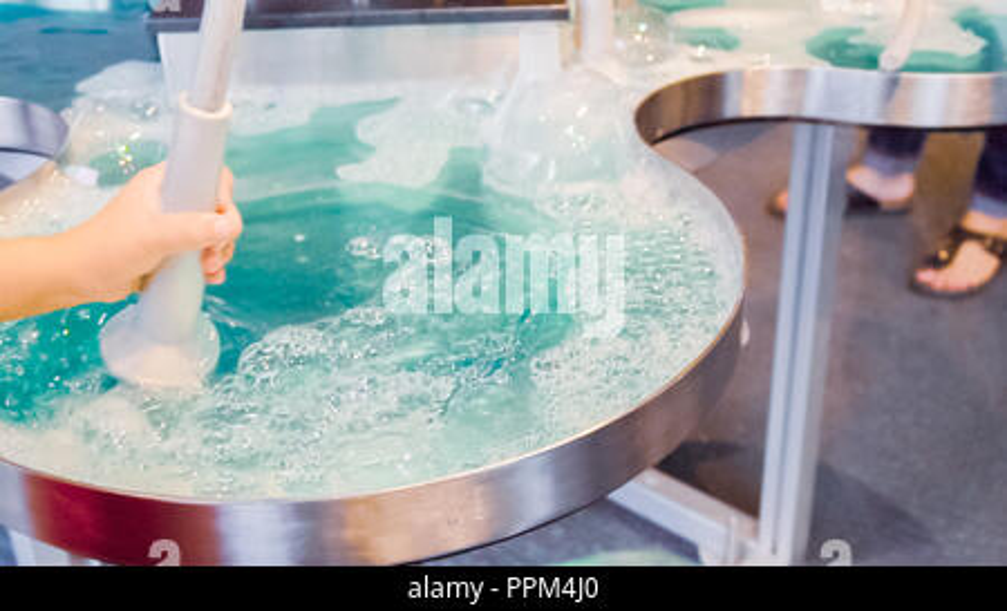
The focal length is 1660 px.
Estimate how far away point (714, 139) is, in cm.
187.3
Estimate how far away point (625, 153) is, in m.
1.644
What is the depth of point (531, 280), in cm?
148.7
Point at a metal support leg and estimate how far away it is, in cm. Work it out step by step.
Pixel: (804, 341)
Edge pixels: (782, 560), (822, 126)
Size in pixels = sqrt((822 - 782)^2 + (560 - 126)^2) = 436 px
Actual size ≈ 55.0 cm
Distance = focal length * actual size / size in pixels = 1660 * 55.0 / 436 = 209.4 cm
